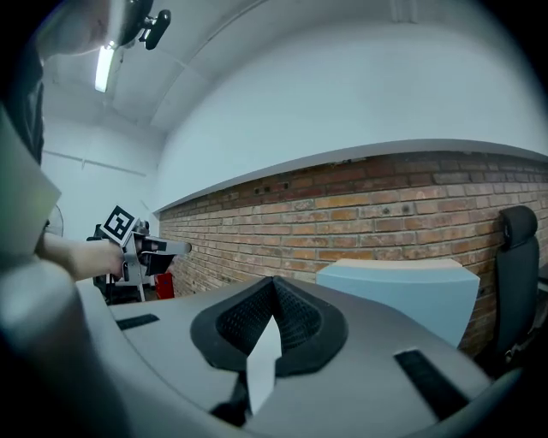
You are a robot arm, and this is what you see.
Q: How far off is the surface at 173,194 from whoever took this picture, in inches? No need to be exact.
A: 47 inches
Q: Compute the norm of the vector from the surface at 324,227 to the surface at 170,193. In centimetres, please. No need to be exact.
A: 161 centimetres
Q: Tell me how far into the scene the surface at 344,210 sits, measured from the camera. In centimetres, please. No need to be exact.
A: 52 centimetres
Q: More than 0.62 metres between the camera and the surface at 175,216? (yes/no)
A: yes
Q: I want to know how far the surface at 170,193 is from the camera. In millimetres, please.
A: 1251 millimetres
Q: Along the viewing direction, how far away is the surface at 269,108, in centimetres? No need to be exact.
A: 61 centimetres
